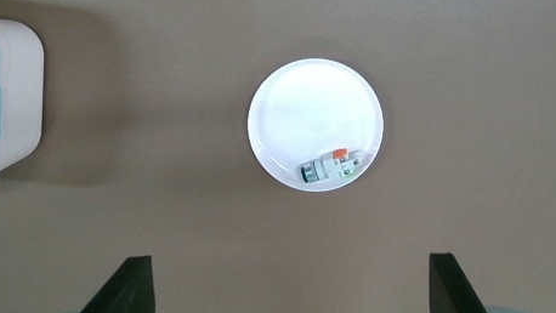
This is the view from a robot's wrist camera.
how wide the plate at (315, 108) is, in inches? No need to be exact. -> roughly 7 in
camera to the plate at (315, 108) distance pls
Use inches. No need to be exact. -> It's 26 in away.
